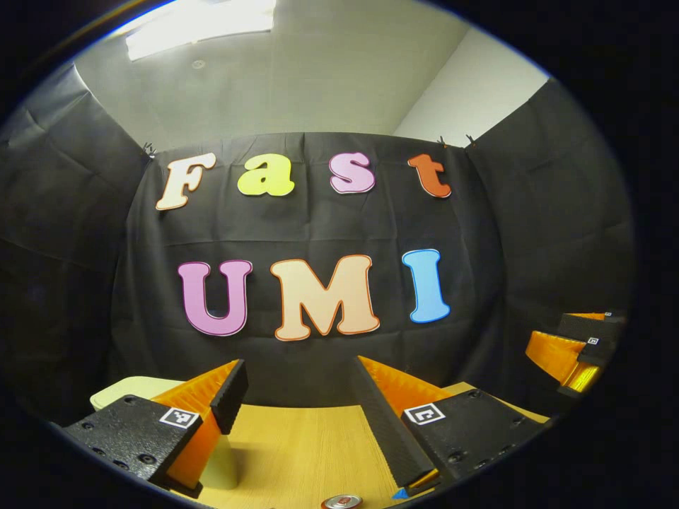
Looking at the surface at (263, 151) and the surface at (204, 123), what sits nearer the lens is the surface at (263, 151).
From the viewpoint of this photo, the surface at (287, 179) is 32.5 inches away.
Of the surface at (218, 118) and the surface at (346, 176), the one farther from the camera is the surface at (218, 118).
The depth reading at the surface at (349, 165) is 34.4 inches.
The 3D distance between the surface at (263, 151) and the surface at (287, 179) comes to 8.3 inches.
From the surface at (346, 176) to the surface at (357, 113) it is 62.7 inches.
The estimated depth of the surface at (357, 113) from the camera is 72.7 inches.
